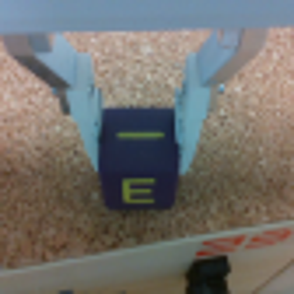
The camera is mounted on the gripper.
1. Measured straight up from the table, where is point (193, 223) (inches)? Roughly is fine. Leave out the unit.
0
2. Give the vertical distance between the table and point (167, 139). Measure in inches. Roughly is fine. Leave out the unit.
1
